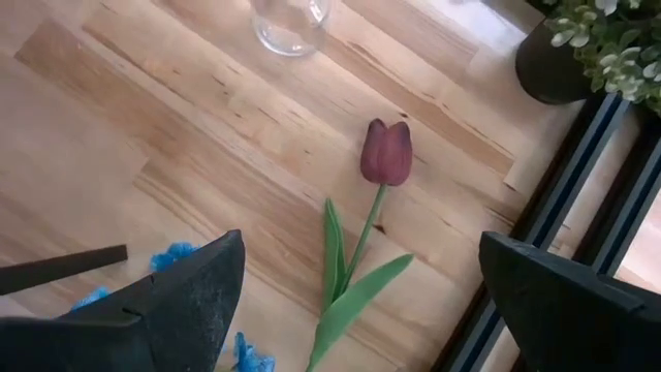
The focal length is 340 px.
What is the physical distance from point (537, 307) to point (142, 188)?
9.73 inches

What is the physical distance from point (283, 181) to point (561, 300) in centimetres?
20.0

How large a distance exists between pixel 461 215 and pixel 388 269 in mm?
85

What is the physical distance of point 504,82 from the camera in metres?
0.272

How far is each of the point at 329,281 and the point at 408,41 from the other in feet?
0.645

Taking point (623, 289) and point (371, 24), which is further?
point (371, 24)

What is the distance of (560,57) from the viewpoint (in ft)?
0.730

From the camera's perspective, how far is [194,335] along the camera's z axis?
0.244 feet

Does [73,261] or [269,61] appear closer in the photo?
[73,261]

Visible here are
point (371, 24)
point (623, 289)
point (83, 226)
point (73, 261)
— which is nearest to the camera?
point (623, 289)

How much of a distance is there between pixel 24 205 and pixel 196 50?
0.161 metres

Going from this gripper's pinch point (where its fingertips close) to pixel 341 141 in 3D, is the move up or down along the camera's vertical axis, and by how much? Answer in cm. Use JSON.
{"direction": "up", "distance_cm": 5.4}

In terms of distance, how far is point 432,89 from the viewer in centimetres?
26.6

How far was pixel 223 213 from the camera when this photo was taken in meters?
0.243

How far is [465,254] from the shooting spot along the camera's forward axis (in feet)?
0.850

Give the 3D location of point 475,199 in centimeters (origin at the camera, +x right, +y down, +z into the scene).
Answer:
(10.9, 1.0, 26.3)

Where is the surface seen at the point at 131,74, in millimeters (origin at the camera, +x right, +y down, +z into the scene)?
(-151, -82, 243)

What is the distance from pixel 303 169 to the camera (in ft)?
0.825

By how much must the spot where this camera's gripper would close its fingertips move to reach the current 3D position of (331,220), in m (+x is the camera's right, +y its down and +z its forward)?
(-0.015, 0.006, 0.137)

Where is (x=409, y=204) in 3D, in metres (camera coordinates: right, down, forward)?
(0.056, 0.013, 0.258)

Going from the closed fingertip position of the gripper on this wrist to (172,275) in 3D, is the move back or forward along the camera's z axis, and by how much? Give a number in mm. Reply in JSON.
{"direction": "back", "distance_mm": 36}

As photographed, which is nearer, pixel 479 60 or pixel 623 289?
pixel 623 289

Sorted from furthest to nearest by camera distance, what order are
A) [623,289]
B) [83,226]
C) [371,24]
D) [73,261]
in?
[371,24] > [83,226] > [73,261] > [623,289]

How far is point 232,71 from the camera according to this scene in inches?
9.88

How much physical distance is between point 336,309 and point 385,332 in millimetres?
55

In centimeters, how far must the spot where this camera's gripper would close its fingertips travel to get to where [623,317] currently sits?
6.5

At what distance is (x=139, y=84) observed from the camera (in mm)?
243
